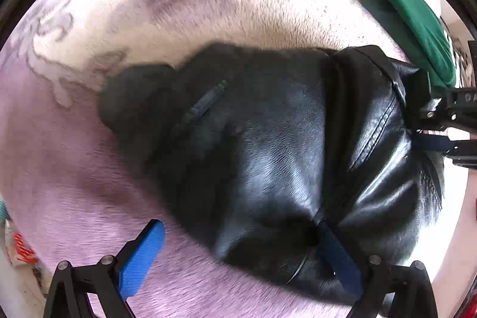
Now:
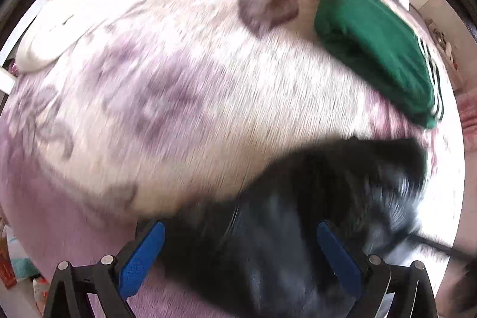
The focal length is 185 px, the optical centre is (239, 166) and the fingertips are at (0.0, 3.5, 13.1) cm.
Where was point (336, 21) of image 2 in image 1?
out of view
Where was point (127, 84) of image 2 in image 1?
out of view
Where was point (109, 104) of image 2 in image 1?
out of view
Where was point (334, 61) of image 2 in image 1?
[364, 10]
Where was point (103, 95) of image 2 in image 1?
out of view
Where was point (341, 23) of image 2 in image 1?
out of view
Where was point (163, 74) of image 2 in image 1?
out of view
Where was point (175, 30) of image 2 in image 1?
out of view
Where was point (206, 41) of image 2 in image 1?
out of view
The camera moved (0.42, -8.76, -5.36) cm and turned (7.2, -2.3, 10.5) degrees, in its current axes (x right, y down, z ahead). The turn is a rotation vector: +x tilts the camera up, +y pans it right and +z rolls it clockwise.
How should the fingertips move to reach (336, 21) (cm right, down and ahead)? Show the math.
In image 1: out of view, so can't triangulate
Depth ≈ 15.9 cm
Right of the camera ≈ 12.5 cm
Down from the camera ≈ -18.8 cm
From the fingertips = (right, down, depth) - fingertips = (12.5, -18.8, 15.9) - (0.0, 3.5, 13.1) = (12.5, -22.3, 2.8) cm
Between the fingers? no
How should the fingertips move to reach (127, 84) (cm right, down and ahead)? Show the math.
In image 1: out of view, so can't triangulate
Depth ≈ 19.6 cm
Right of the camera ≈ -15.0 cm
Down from the camera ≈ -11.0 cm
From the fingertips = (right, down, depth) - fingertips = (-15.0, -11.0, 19.6) - (0.0, 3.5, 13.1) = (-15.0, -14.5, 6.5) cm
Between the fingers? no
